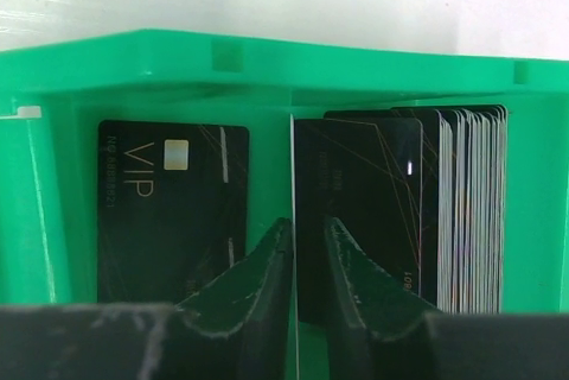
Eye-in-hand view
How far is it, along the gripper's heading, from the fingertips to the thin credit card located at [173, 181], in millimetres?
24 mm.
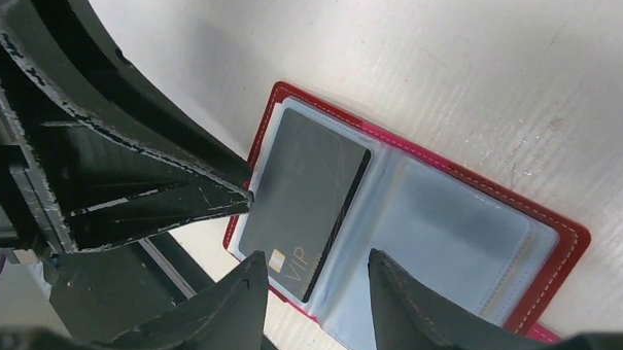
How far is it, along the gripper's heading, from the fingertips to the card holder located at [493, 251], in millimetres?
7 mm.
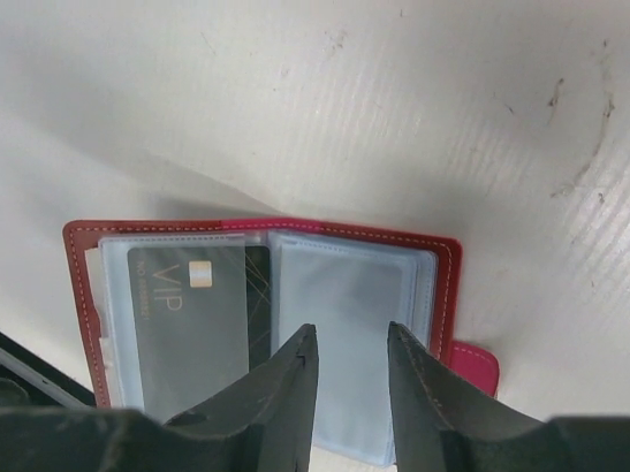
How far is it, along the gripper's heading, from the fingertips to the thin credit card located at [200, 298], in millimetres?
32 mm.
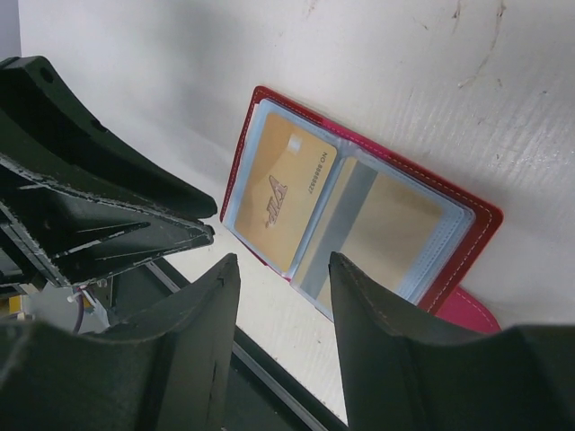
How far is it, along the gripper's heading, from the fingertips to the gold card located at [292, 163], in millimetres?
74 mm.
